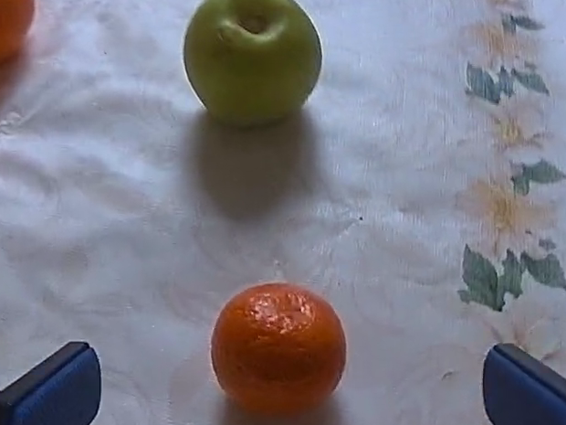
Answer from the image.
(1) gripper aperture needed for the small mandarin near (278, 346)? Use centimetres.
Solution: 3.5 cm.
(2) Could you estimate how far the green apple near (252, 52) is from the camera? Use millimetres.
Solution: 224 mm.
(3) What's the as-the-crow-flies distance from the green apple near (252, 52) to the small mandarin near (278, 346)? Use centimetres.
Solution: 10.3 cm.
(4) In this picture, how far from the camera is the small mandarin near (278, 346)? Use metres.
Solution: 0.166 m.
